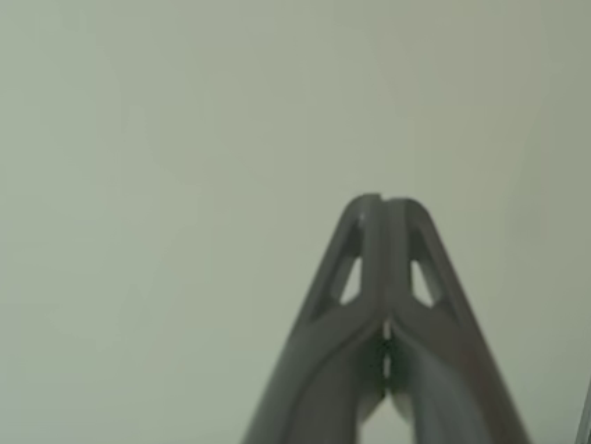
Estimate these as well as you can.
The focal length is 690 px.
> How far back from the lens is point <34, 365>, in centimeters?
92.6 centimeters
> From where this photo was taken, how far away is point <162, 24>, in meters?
0.688 meters
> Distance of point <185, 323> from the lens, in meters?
0.888 meters
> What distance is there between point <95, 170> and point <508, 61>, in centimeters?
46.7 centimeters
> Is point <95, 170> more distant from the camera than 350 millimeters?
yes
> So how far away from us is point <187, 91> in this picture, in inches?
28.5 inches
